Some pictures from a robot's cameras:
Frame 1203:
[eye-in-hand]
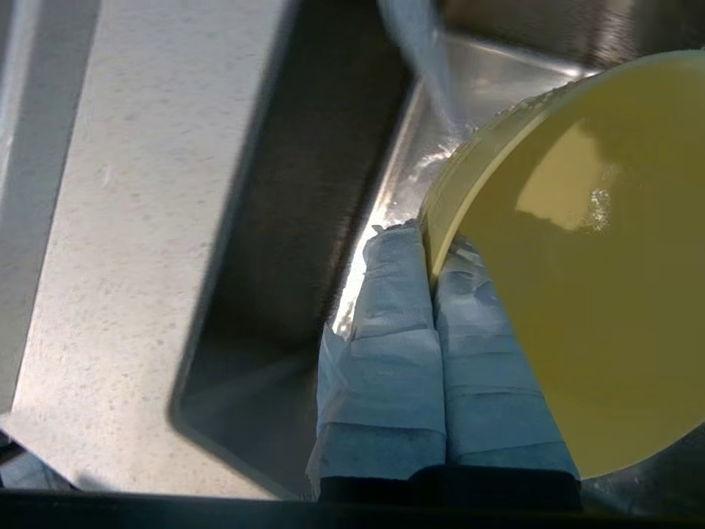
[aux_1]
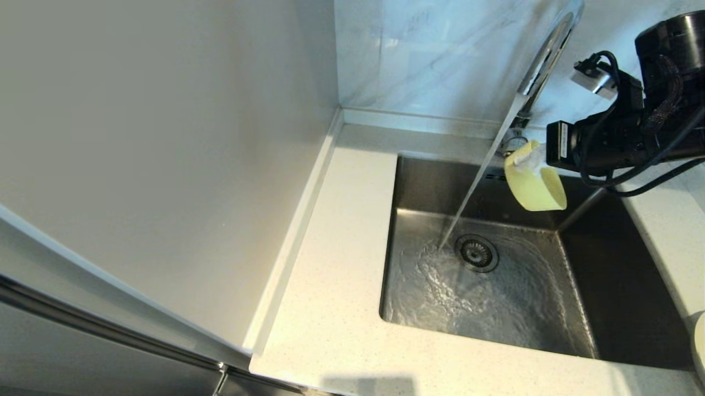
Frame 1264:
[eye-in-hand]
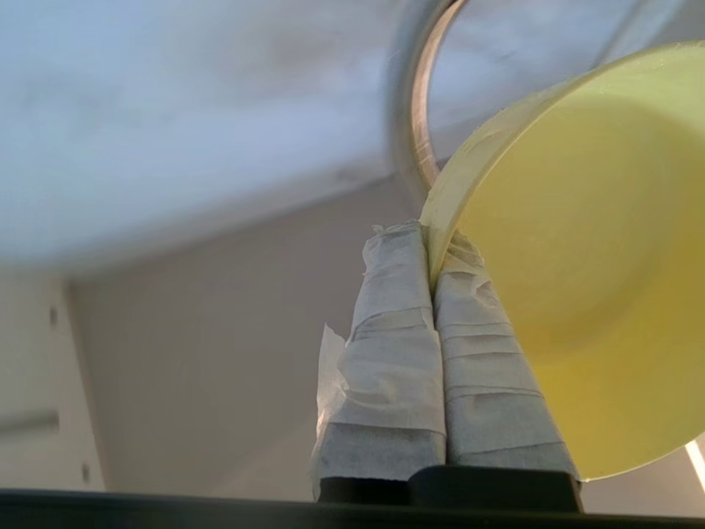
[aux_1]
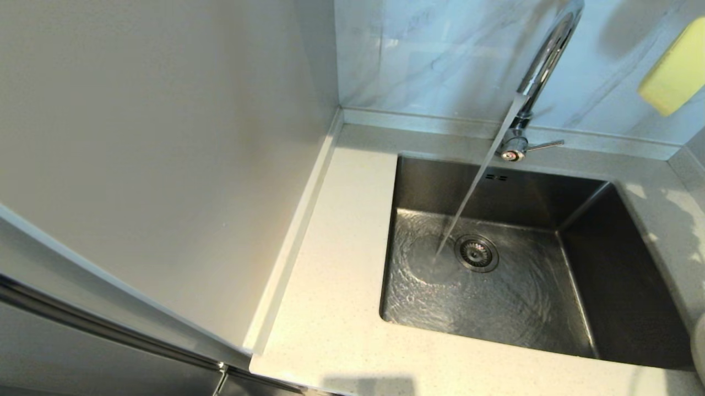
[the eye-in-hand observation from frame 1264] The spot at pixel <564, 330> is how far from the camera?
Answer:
The depth at the spot at pixel <564, 330> is 17.8 centimeters.
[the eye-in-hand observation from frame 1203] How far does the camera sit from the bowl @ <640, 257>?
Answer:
The bowl @ <640, 257> lies at roughly 16.2 centimeters from the camera.
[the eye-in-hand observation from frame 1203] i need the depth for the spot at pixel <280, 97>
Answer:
The spot at pixel <280, 97> lies at roughly 33.0 centimeters from the camera.
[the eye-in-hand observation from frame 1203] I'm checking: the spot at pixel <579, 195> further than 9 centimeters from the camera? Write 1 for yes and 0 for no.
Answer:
1
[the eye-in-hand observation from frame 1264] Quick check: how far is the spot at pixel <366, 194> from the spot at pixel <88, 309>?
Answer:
The estimated distance from the spot at pixel <88, 309> to the spot at pixel <366, 194> is 38.0 centimeters.
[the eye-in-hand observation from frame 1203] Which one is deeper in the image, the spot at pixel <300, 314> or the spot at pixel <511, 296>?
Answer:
Of the spot at pixel <511, 296> and the spot at pixel <300, 314>, the one farther from the camera is the spot at pixel <300, 314>.
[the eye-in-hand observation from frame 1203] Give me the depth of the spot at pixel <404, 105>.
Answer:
The photo places the spot at pixel <404, 105> at a depth of 48.5 centimeters.
